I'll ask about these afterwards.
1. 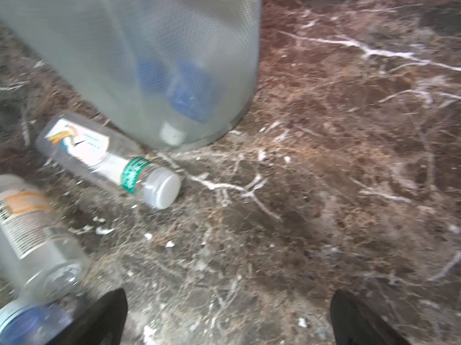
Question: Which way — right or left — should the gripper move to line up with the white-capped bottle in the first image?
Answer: Left.

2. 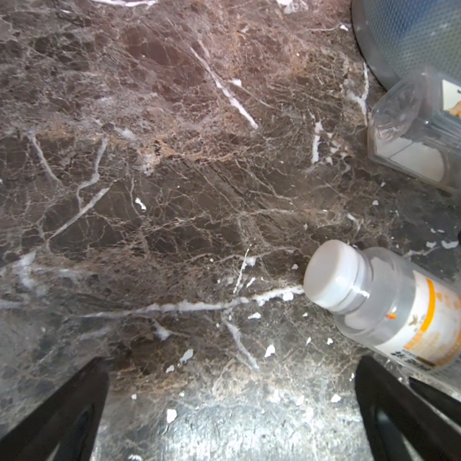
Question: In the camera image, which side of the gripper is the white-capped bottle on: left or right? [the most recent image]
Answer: Right.

